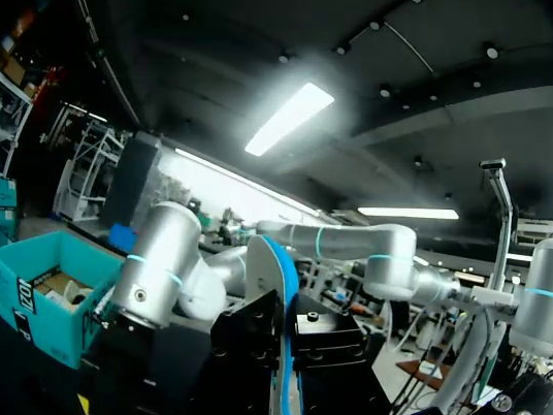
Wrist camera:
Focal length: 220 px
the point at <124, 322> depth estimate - 0.2 m
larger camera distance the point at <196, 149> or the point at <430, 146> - the point at <196, 149>
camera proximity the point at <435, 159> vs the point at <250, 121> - the point at <435, 159>
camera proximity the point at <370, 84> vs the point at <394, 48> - the point at <394, 48>
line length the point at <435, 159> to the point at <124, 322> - 3.3 m
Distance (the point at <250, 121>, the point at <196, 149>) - 1.7 m
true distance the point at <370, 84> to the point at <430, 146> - 1.2 m
